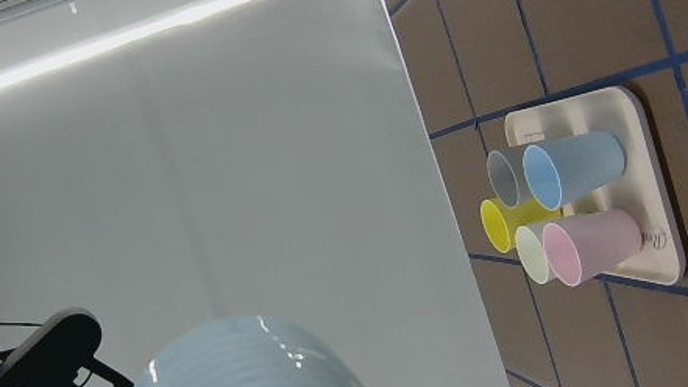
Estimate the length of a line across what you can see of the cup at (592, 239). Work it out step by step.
Actual span ≈ 6.6 cm
Edge pixels: (583, 214), (603, 270)
Span in pixels = √((603 − 583)² + (270 − 214)²) = 59 px
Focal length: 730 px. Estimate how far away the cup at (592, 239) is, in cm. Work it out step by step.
Distance from the camera = focal length × actual span / span in pixels = 730 × 6.6 / 59 = 81.7 cm
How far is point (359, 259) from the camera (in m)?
2.55
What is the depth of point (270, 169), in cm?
250.5
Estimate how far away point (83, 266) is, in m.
2.54
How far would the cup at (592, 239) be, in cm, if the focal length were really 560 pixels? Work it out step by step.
Distance from the camera = focal length × actual span / span in pixels = 560 × 6.6 / 59 = 62.6 cm
